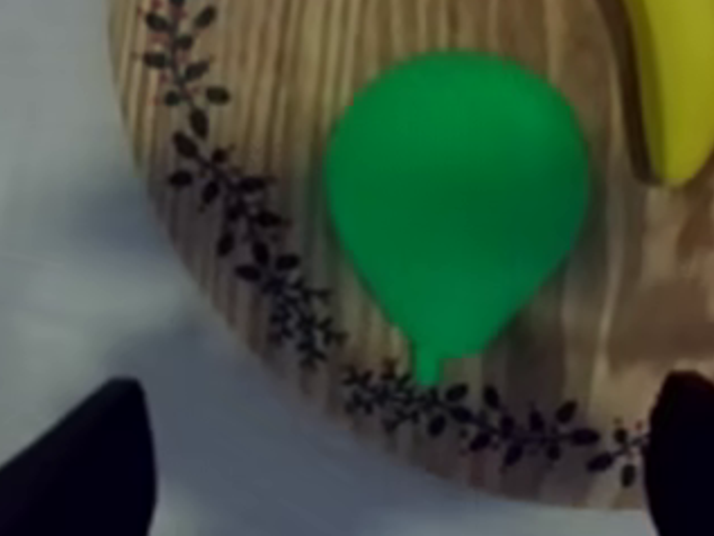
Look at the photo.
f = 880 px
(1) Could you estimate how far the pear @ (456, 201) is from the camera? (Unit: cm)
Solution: 20.9
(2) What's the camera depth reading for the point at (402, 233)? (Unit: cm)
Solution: 21.4
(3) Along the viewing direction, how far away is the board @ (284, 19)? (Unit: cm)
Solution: 25.1
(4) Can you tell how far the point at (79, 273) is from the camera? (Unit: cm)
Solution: 28.4
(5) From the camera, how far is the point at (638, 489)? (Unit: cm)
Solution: 26.5
